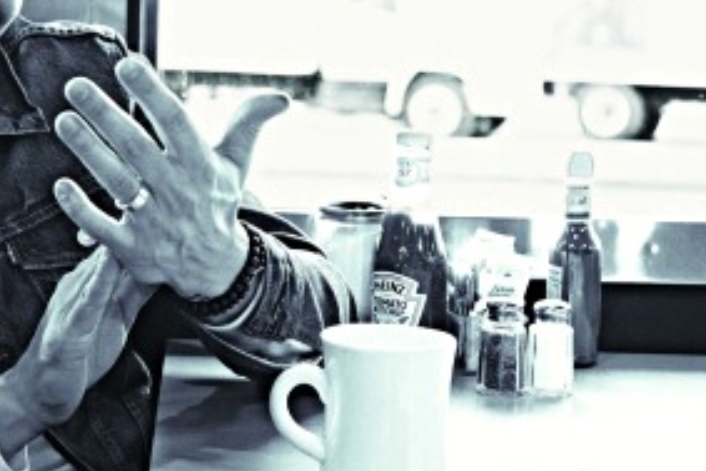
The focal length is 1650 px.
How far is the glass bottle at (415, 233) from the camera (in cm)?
191.6
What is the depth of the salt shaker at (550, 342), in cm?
176.4
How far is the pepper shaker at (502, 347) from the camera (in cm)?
175.9
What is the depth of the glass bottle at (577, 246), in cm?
191.0
